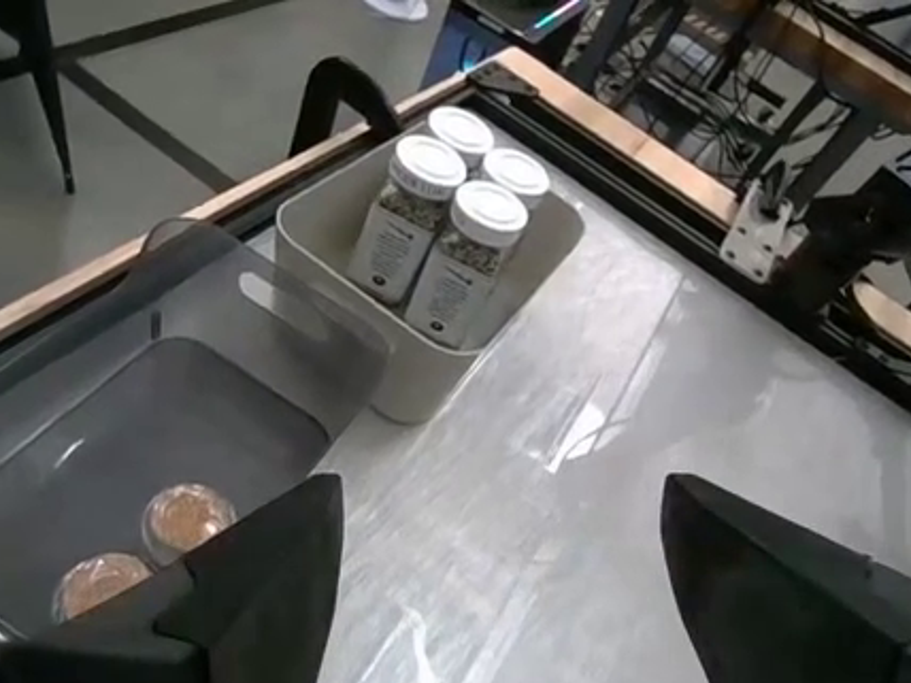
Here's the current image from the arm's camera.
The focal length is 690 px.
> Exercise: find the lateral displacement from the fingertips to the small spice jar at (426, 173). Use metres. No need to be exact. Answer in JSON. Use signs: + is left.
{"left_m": 0.02}
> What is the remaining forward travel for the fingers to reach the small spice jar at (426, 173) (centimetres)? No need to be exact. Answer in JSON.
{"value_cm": 32}
